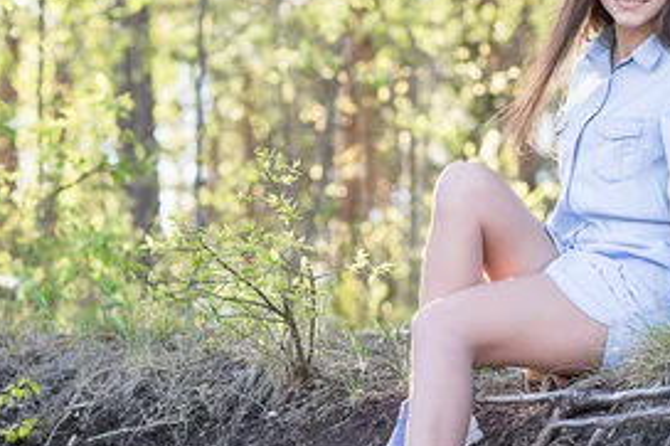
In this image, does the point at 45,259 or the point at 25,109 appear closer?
the point at 45,259

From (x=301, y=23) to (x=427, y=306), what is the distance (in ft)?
33.0

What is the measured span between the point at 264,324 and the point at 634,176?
140 centimetres

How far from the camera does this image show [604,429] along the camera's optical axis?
3.93m

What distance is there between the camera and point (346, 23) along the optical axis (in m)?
13.1

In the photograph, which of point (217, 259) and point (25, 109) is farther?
point (25, 109)

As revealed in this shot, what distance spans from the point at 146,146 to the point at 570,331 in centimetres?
601

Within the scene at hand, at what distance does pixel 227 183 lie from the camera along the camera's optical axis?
1471 cm

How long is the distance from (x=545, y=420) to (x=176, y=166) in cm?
1646

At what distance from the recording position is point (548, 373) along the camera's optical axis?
410 cm

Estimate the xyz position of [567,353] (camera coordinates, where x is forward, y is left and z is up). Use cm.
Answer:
(396, -57, -32)

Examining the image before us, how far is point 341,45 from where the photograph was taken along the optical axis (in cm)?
1418

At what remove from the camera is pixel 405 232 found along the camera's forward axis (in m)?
16.5

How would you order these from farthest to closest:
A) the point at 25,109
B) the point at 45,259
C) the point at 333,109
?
the point at 333,109 → the point at 25,109 → the point at 45,259

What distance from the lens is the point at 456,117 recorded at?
1395cm

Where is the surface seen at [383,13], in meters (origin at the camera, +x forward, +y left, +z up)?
(12.97, -0.38, 1.68)

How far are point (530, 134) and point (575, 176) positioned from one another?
14.7 inches

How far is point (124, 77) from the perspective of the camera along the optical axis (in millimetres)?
11535

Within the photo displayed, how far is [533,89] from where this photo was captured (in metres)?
4.44

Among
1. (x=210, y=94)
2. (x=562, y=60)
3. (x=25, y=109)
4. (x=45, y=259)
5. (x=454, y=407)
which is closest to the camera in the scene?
(x=454, y=407)

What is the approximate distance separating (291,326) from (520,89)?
94cm

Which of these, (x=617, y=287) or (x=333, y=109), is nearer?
(x=617, y=287)

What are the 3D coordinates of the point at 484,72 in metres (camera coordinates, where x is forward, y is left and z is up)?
(13.56, -1.25, 1.26)
